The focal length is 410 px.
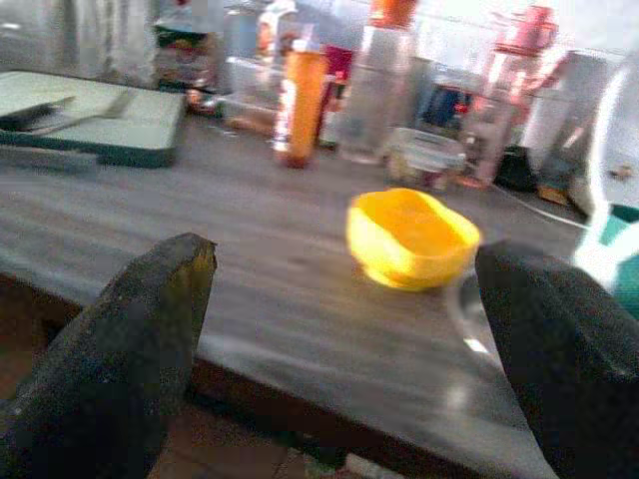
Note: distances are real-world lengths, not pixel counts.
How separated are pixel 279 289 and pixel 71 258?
147 mm

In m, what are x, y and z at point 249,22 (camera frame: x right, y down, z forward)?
(-0.134, -0.406, 0.772)

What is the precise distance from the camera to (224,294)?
0.28 metres

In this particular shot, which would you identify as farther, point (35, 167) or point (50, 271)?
point (35, 167)

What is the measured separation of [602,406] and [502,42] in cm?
65.4

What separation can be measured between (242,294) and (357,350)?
88 millimetres

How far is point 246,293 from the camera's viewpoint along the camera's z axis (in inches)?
11.17

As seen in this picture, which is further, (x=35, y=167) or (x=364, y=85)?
(x=364, y=85)

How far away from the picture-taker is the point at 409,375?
0.24 metres

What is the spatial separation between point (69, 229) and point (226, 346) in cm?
17.3

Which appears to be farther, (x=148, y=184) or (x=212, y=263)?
(x=148, y=184)

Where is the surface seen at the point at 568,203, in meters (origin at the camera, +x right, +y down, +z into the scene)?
(0.400, -0.051, 0.647)

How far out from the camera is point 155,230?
1.110 ft

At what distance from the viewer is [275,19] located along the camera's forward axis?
747 mm

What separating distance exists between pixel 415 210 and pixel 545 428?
0.30m

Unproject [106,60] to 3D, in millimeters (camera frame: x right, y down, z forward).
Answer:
(-489, -401, 930)

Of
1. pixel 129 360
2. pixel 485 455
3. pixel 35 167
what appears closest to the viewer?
pixel 129 360

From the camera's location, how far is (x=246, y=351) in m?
0.24

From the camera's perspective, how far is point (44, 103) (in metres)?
0.53

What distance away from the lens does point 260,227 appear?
377mm

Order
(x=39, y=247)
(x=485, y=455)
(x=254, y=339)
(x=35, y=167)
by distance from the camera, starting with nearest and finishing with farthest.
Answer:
(x=485, y=455), (x=254, y=339), (x=39, y=247), (x=35, y=167)

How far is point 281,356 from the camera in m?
0.24

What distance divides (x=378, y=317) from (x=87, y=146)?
14.59 inches
